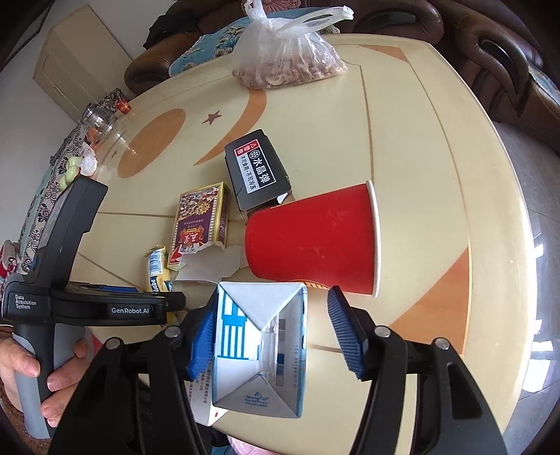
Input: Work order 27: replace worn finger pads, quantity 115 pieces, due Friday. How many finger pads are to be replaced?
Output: The work order calls for 115 pieces.
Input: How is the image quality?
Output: Mostly sharp and evenly lit
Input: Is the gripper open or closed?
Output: The gripper is open, with its two blue-tipped fingers spread apart.
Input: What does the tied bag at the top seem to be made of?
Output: It seems to be made of thin, see-through plastic.
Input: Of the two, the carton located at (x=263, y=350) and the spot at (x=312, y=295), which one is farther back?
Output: The spot at (x=312, y=295).
